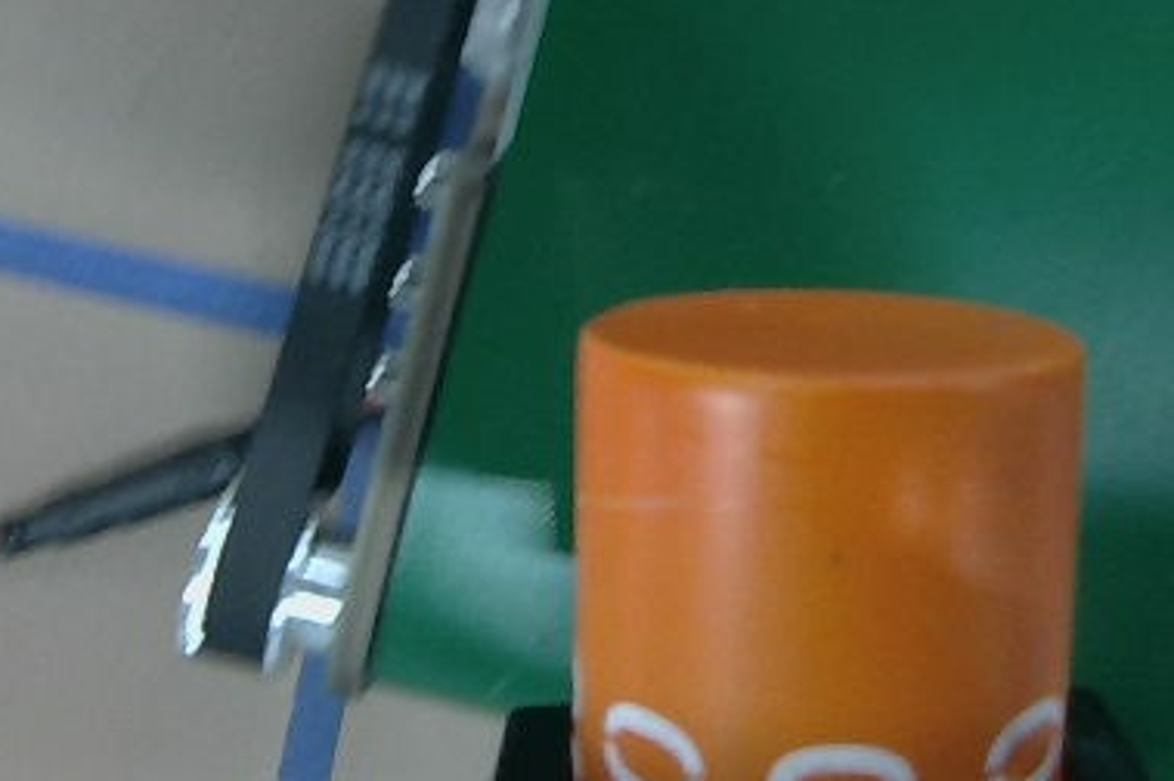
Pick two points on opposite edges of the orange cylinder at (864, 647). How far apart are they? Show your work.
Physical size ≈ 4.3 cm
Endpoints: (577, 647), (1067, 647)
Size in the image = 1067 - 577 = 490 px
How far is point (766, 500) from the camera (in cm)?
11.3
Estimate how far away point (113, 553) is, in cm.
27.6
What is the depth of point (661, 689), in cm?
12.0
